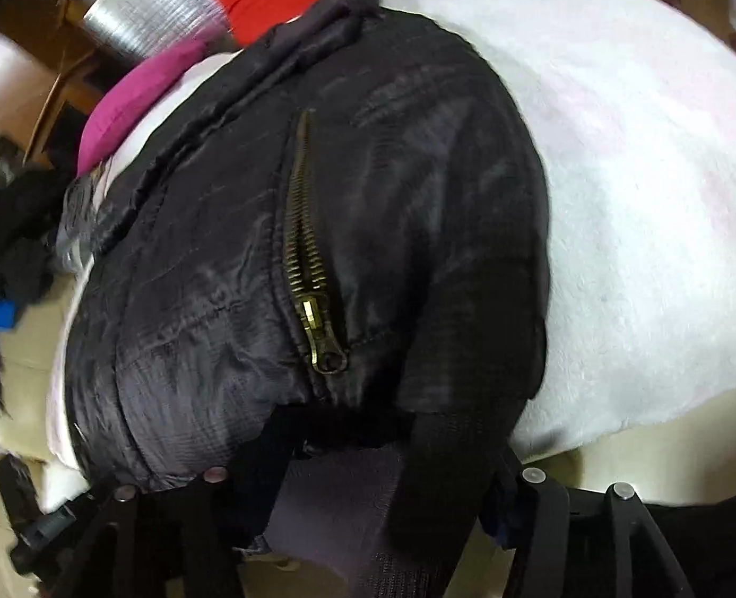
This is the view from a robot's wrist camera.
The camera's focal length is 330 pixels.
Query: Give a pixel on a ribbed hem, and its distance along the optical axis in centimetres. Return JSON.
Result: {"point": [397, 589], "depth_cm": 5}
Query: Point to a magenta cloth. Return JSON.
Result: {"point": [134, 104]}
